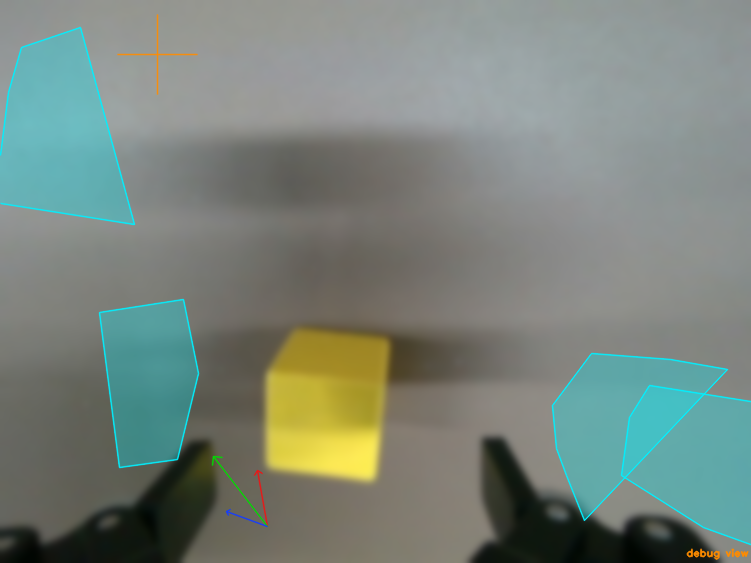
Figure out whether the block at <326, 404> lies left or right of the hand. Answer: The answer is left.
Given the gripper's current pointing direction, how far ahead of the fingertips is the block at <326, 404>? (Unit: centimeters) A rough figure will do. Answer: About 3cm along the axis.
